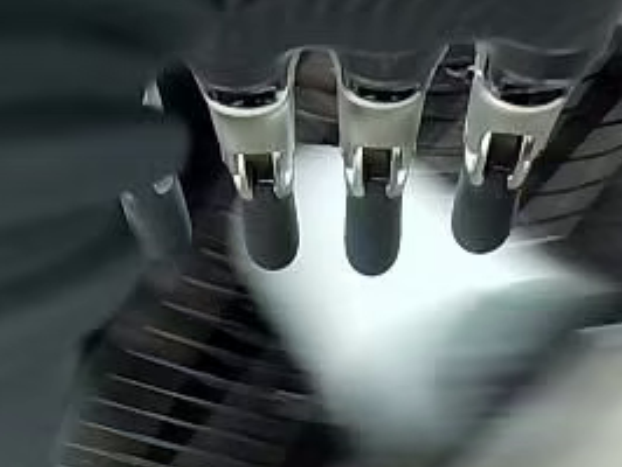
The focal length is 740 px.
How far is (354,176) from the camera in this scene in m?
0.170

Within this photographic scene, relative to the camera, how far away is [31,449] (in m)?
0.069

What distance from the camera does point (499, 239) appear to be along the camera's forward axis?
0.180 m

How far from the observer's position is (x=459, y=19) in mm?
87

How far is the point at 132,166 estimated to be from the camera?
6.6cm

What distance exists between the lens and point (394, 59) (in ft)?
0.359

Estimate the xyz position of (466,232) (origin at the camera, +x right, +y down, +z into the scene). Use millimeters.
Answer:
(37, 0, 177)

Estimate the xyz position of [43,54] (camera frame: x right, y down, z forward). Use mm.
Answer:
(-18, -12, 55)

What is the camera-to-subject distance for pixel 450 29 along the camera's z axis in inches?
3.47

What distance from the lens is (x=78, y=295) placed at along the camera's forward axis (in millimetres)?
66

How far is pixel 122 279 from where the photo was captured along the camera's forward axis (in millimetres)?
71

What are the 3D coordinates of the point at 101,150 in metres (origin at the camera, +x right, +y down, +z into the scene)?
(-0.017, -0.006, 0.061)
